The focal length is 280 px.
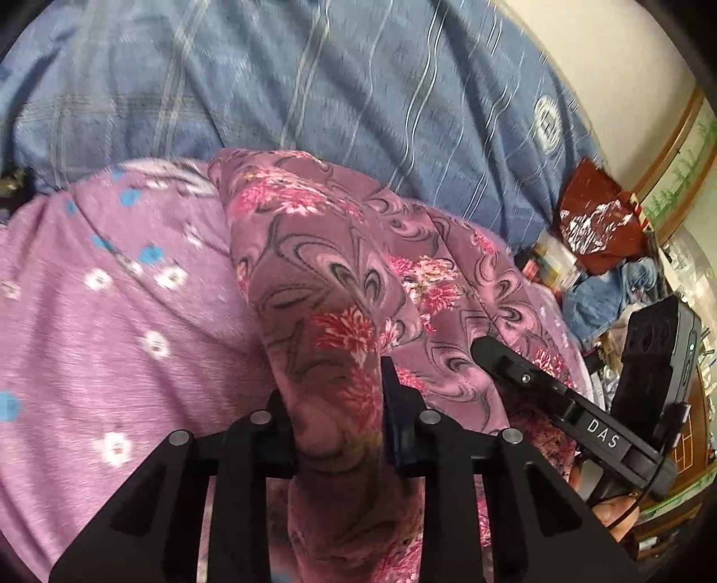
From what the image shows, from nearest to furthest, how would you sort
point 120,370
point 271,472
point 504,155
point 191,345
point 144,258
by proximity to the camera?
1. point 271,472
2. point 120,370
3. point 191,345
4. point 144,258
5. point 504,155

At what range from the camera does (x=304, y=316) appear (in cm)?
8.8

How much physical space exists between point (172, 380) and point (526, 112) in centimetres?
59.0

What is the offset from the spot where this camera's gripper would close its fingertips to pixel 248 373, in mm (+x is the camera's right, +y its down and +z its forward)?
(-57, 13, 22)

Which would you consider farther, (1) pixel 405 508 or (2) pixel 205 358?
(2) pixel 205 358

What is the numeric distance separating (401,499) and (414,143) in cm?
36.3

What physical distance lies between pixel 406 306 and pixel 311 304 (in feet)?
0.240

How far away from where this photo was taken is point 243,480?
5.2cm

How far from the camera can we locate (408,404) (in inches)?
3.41

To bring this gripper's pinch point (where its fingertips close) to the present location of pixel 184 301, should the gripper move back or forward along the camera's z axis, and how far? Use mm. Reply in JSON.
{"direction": "forward", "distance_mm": 44}

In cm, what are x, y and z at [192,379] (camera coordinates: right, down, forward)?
(-8.3, 4.7, 13.0)

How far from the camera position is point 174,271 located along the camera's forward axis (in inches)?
7.35

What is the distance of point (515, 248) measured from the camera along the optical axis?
0.538m

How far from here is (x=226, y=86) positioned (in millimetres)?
199

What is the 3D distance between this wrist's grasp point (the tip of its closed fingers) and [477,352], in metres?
0.082

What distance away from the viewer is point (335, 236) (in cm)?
11.2

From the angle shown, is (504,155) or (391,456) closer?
(391,456)

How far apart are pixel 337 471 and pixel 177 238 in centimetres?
21.9

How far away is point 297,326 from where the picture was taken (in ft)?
0.285

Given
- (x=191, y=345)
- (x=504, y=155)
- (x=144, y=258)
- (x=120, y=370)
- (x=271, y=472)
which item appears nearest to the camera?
(x=271, y=472)

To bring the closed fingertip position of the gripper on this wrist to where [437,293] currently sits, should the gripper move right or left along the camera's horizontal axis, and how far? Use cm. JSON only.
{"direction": "right", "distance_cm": 5.7}

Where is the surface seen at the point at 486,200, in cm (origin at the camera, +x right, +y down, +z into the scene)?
(23.8, -15.6, 40.3)

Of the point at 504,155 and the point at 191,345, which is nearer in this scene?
the point at 191,345

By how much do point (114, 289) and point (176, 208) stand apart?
0.376 feet

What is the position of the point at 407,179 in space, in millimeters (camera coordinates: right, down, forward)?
(84, -151, 340)

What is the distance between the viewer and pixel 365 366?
87mm

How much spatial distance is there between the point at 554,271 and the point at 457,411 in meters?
0.567
